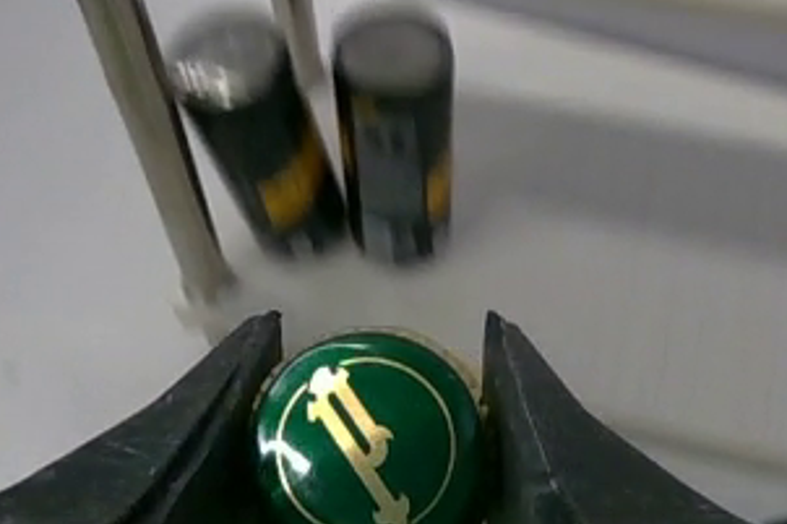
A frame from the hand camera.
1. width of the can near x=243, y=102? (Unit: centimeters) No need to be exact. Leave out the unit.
5
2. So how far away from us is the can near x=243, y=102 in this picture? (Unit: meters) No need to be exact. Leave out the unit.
0.46
